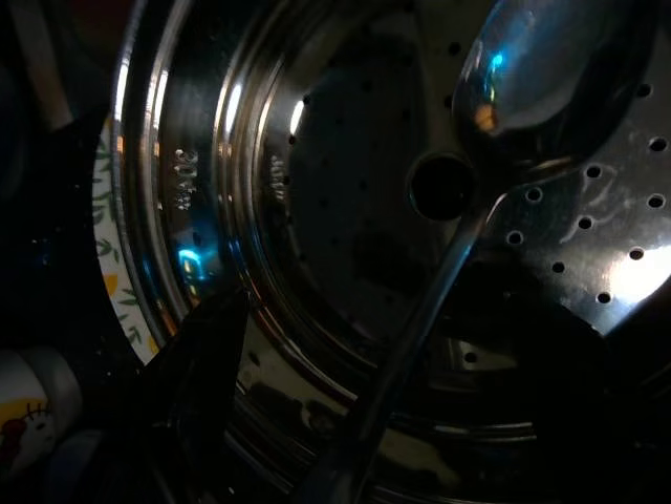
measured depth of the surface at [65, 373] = 29.6 cm
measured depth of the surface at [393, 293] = 17.5 cm
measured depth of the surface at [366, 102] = 16.7 cm
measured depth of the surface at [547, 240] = 14.0 cm
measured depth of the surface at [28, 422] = 27.3 cm
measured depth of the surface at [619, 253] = 13.3 cm
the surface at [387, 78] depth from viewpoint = 16.0 cm
